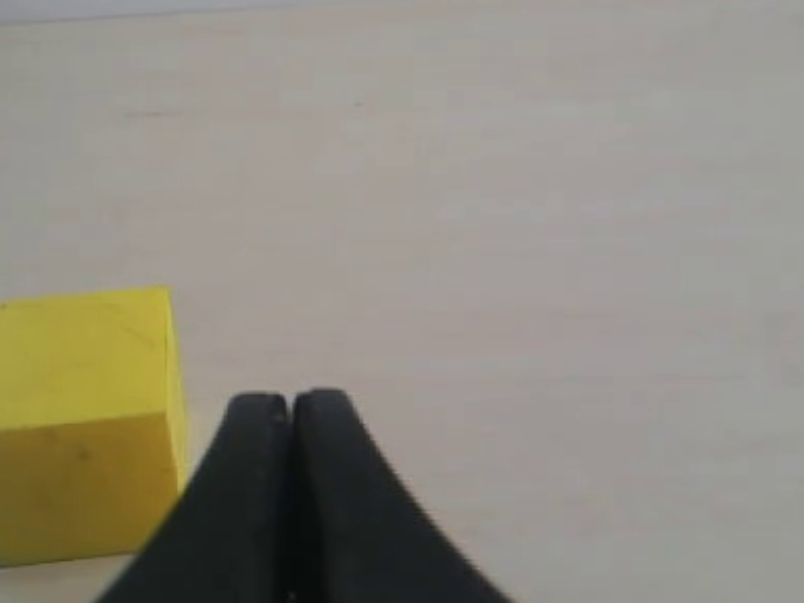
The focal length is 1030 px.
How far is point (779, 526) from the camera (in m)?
0.310
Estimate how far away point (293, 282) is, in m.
0.416
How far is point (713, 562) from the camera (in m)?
0.300
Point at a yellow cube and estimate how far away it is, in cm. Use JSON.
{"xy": [76, 422], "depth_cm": 28.4}
